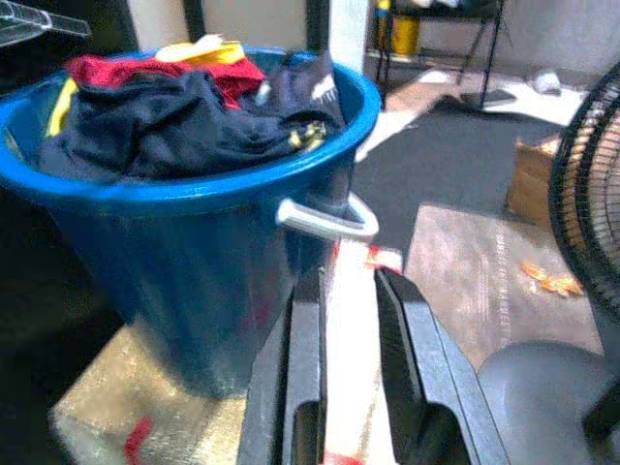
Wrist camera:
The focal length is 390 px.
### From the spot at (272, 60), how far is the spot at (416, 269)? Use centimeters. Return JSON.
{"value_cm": 60.2}

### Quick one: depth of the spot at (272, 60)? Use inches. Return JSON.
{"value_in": 17.4}

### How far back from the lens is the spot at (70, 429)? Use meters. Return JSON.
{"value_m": 0.416}

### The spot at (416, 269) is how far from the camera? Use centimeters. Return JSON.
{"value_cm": 89.4}

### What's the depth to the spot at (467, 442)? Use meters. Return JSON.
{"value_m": 0.062}

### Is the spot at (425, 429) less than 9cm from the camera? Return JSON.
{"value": true}

